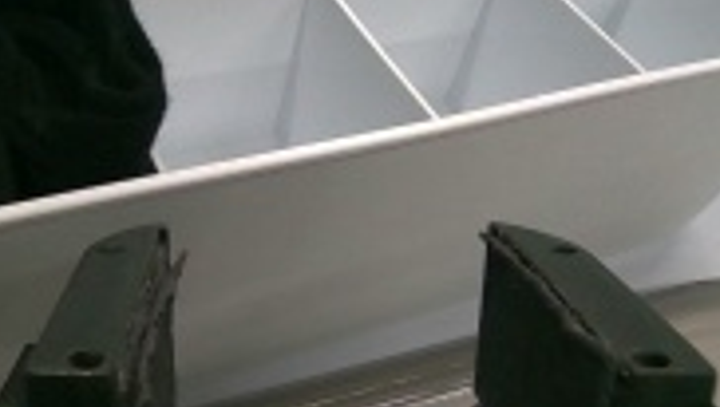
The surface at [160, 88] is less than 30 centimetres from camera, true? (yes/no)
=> Yes.
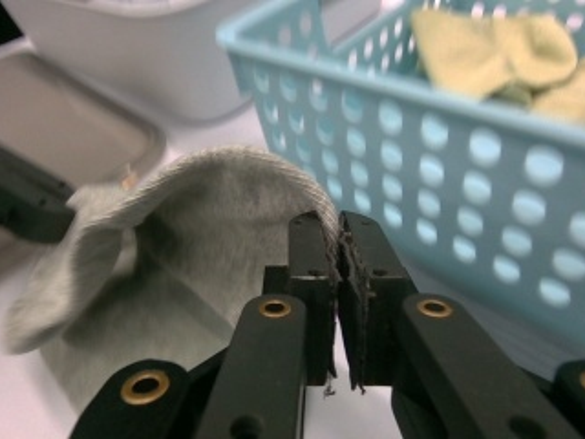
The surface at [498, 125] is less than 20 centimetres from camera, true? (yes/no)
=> Yes.
